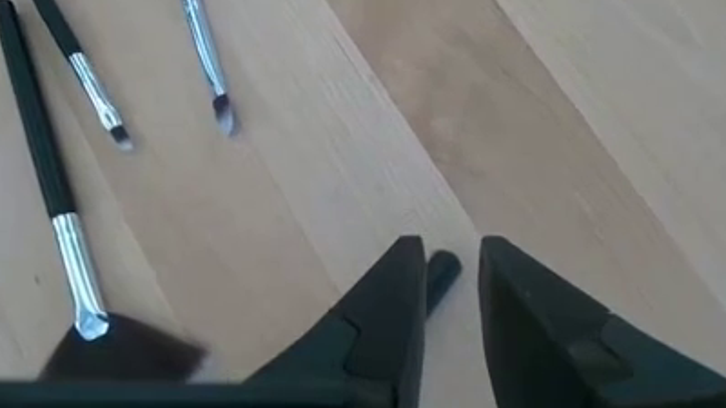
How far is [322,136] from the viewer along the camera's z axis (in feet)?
0.63

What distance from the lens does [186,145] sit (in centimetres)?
19.7

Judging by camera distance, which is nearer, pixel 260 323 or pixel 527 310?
pixel 527 310

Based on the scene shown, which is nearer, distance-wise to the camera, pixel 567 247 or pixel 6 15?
pixel 567 247

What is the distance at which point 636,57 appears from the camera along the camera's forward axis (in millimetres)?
183

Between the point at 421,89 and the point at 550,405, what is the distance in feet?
0.44

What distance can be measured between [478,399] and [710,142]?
106 millimetres

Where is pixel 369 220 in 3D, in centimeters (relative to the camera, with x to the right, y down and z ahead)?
(0.2, 0.5, 18.5)

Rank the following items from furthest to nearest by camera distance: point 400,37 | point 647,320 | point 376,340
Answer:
point 400,37
point 647,320
point 376,340

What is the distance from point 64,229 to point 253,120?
2.68 inches

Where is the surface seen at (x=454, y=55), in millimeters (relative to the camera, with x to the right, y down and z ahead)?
(30, -49, 191)

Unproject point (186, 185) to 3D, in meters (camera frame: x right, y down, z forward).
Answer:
(-0.057, -0.006, 0.195)

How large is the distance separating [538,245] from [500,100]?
4.8 cm

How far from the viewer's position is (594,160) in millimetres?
179

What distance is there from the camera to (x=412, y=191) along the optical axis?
0.18 meters

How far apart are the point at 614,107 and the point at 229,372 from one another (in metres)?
0.14

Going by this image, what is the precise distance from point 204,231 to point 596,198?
0.404 ft

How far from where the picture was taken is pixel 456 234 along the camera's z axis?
7.10 inches

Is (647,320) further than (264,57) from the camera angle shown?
No

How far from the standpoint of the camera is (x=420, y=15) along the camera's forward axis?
0.20 meters

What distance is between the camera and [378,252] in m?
0.18

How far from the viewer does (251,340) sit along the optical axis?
18.3 cm

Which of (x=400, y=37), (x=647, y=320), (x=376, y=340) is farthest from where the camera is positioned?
(x=400, y=37)
